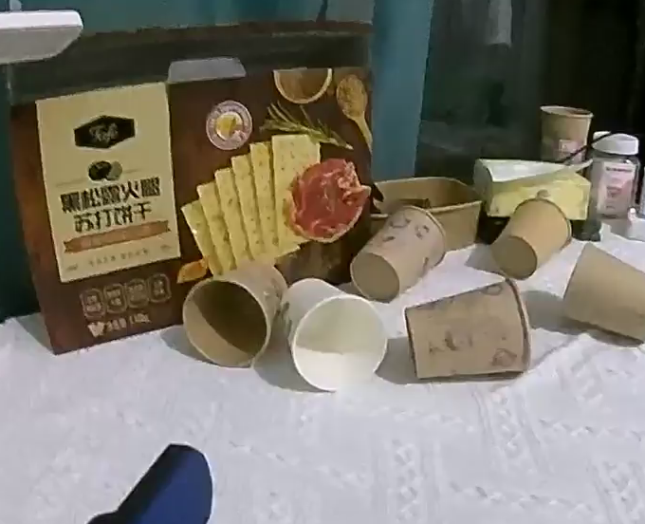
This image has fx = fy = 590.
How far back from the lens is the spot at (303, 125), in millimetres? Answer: 518 mm
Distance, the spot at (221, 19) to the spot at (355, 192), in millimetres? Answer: 246 mm
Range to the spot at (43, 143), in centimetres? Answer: 42.1 cm
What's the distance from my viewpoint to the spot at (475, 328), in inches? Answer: 15.8 in
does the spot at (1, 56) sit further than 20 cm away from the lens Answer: yep
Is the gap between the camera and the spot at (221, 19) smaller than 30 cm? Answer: nope
